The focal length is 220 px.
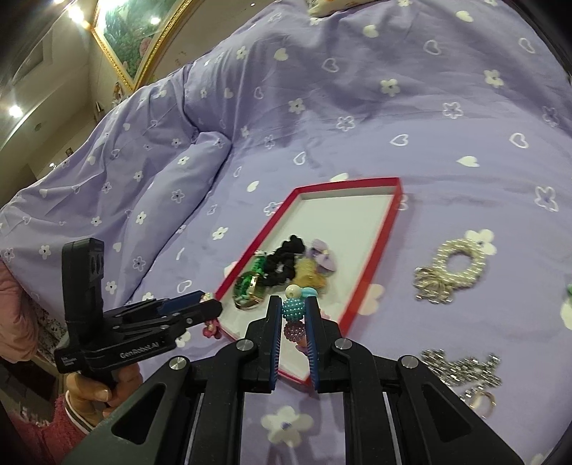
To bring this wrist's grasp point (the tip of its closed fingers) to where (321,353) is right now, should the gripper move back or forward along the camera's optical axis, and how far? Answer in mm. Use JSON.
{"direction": "back", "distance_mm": 57}

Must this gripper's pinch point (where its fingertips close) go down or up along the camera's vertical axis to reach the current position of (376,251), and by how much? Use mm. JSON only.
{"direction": "up", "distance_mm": 29}

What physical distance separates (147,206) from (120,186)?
197mm

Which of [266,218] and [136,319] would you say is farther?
[266,218]

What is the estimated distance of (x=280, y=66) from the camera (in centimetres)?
42.2

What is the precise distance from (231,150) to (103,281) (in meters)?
0.642

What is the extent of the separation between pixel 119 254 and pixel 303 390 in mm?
710

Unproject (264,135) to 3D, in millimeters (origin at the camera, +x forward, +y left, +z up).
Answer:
(587, 77, 323)

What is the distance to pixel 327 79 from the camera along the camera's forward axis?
0.396 m

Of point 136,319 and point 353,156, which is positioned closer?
point 136,319

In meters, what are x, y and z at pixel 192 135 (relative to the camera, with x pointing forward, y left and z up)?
(0.799, 0.424, 0.473)

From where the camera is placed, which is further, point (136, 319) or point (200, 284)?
point (200, 284)

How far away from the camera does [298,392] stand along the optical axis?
17.5 cm

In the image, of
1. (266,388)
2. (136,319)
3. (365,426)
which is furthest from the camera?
(136,319)

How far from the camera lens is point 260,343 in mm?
82

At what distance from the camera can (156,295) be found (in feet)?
1.498

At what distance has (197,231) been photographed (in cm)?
56.6

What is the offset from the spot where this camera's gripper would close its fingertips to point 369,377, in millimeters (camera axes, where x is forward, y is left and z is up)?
(-73, -24, -5)

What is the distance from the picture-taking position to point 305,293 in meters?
0.127

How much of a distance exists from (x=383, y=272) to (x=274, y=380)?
0.645ft

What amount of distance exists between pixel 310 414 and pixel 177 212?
668 millimetres

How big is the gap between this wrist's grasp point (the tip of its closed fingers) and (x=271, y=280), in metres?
0.169

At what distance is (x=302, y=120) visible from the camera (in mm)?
490

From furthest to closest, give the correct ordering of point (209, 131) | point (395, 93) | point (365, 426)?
point (209, 131) > point (395, 93) > point (365, 426)

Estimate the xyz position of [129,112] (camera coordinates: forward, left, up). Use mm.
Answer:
(618, 684, 563)

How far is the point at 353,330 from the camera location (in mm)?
198

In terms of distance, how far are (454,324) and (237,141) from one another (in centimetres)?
77.8
